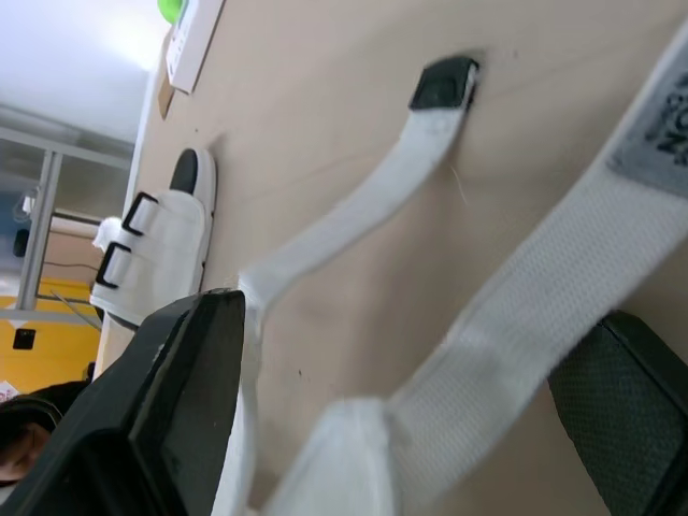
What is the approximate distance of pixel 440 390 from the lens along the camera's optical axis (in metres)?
0.082

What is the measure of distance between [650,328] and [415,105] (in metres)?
0.089

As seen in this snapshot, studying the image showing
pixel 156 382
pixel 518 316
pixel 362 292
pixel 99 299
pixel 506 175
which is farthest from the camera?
pixel 99 299

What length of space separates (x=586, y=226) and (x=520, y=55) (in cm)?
6.3

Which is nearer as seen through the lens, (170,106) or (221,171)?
(221,171)

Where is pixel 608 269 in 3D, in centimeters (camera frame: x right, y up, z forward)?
(4.8, -0.1, 7.5)

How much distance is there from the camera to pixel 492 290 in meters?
0.085

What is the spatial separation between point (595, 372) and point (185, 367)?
0.225ft

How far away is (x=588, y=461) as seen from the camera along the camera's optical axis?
0.074m

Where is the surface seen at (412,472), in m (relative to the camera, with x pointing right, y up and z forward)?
(0.013, -0.038, 0.077)

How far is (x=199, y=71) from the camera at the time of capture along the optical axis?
429mm

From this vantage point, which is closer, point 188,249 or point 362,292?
point 362,292

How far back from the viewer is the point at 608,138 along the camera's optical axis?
81 millimetres

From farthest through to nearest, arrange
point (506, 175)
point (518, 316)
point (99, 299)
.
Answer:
point (99, 299)
point (506, 175)
point (518, 316)

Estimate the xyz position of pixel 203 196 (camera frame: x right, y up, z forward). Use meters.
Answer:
(-0.105, 0.051, 0.318)

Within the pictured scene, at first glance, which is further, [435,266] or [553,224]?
[435,266]

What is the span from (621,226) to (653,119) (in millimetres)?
20

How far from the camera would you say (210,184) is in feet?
1.045

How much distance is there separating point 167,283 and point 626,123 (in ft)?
0.963

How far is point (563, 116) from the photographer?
101 millimetres

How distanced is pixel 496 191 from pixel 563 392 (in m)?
0.051

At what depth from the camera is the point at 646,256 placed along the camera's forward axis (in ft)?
0.238

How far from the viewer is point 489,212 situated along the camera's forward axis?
10.7 cm
